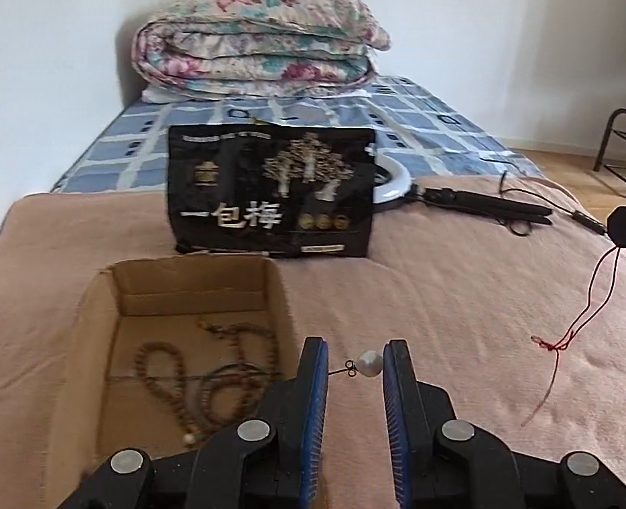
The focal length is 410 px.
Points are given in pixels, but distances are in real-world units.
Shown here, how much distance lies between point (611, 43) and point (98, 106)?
2.362 metres

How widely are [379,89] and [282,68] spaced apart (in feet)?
1.358

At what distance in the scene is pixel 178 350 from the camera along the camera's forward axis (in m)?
0.350

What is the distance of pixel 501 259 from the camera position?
50.5 cm

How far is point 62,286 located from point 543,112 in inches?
85.62

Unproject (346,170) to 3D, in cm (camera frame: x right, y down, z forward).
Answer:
(3.6, -9.4, 45.5)

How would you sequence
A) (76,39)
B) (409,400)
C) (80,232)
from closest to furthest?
1. (409,400)
2. (80,232)
3. (76,39)

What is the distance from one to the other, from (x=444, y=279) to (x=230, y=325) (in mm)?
247

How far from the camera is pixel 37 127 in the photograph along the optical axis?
58.8cm

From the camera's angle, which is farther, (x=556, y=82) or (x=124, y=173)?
(x=556, y=82)

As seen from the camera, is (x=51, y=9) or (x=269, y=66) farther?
(x=269, y=66)

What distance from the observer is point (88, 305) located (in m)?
0.315

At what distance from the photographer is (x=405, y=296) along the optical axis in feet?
1.437

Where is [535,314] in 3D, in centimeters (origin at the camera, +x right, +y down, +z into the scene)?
(24.7, 6.8, 41.2)

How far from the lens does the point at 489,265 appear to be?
491 millimetres

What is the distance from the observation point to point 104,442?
26.8 cm

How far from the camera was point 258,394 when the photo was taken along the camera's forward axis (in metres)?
0.319
